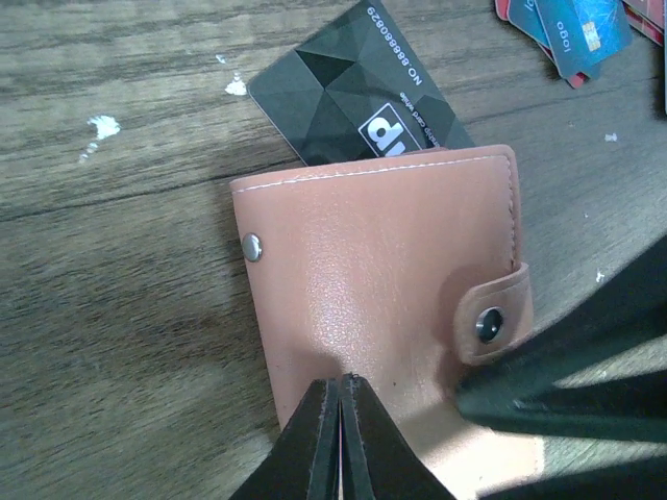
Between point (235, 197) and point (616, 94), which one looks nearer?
point (235, 197)

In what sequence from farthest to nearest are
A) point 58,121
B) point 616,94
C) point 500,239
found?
1. point 616,94
2. point 500,239
3. point 58,121

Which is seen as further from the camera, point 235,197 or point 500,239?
point 500,239

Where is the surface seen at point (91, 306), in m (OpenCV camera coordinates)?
(-0.055, 0.012, 0.090)

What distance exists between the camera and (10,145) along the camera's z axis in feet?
0.278

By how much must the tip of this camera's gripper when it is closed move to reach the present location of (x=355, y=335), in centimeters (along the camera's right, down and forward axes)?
(0.4, -1.5, 0.2)

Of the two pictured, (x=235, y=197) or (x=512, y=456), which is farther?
(x=512, y=456)

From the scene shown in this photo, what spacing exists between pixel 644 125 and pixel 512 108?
8.5cm

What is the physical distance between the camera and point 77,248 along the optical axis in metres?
0.089

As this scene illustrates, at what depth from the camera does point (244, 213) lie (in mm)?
91

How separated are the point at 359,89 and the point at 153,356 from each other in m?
0.091

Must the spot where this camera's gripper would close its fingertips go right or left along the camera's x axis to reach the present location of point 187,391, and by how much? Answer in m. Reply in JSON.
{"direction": "left", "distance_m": 0.037}

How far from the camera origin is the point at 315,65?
0.114 meters

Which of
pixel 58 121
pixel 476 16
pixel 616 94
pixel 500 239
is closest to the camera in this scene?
pixel 58 121

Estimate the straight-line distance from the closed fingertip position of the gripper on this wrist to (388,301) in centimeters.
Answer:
2.6

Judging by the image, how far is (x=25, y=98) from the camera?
86 millimetres

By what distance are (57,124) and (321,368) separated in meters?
0.080

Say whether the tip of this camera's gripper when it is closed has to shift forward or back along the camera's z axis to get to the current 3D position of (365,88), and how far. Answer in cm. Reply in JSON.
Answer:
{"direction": "forward", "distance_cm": 2.6}

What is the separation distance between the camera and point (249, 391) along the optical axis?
10.5 cm

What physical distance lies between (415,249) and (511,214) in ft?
0.112

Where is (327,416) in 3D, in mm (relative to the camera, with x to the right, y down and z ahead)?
(-2, 29, 73)

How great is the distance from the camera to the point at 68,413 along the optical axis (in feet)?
0.288

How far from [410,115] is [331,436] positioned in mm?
98

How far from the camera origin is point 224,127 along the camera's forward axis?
10.4 cm

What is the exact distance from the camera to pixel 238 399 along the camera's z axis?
104 millimetres

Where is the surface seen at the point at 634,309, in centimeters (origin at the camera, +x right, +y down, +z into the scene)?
(6.1, 1.2, 8.4)
